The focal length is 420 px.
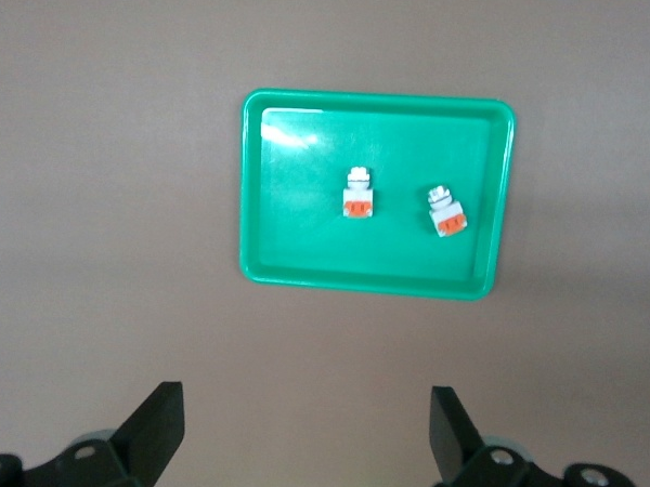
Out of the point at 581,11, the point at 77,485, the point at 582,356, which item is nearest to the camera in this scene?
the point at 77,485

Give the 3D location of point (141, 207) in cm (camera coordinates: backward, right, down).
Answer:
(-59.3, -25.7, -5.1)

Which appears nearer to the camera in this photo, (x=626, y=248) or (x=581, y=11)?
(x=581, y=11)

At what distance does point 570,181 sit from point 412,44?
0.265 metres

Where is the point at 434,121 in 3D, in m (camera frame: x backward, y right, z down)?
(-0.533, 0.140, -0.155)

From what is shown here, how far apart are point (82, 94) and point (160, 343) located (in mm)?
365

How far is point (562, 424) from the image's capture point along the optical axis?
1.952 ft

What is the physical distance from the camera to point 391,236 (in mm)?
567

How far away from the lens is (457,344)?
587 millimetres

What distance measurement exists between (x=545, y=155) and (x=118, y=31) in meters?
0.570

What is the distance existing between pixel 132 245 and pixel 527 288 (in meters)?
0.555

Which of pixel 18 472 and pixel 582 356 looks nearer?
pixel 18 472

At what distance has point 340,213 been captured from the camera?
568 millimetres

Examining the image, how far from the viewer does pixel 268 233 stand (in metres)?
0.583

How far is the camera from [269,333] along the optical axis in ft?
2.007

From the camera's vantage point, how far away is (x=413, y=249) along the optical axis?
567 millimetres

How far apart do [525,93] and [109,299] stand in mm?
638

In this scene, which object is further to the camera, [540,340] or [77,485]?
[540,340]

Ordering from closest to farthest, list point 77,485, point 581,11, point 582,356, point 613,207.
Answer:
point 77,485
point 581,11
point 613,207
point 582,356

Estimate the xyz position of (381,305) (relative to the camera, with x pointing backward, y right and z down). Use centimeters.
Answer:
(-58.7, 8.0, 8.8)

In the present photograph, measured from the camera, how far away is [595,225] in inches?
21.14

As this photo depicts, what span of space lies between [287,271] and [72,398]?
1.369 feet

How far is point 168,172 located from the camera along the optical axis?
1.902 ft
